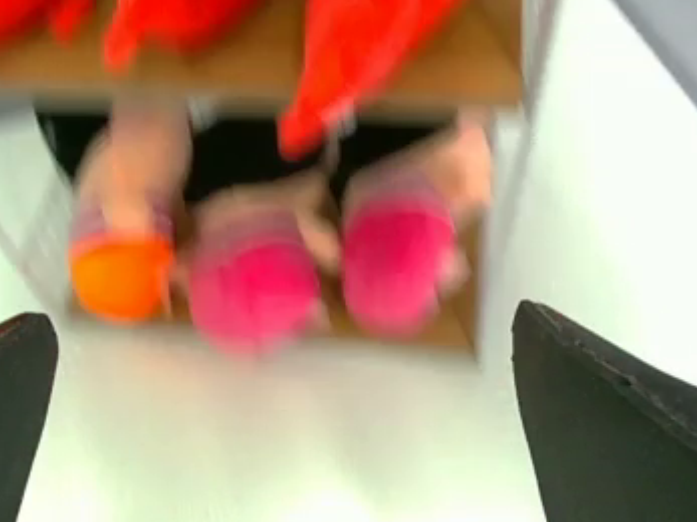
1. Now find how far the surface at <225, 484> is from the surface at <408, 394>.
Close to 12.8 centimeters.
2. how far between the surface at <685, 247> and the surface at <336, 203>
My estimate is 25.1 centimeters.
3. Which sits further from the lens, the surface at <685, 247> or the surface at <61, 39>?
It's the surface at <685, 247>.
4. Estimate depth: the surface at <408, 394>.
It's roughly 52.0 centimeters from the lens.
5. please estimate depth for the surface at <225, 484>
Maybe 49.4 centimeters.
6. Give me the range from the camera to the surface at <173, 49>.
It's roughly 34.0 centimeters from the lens.
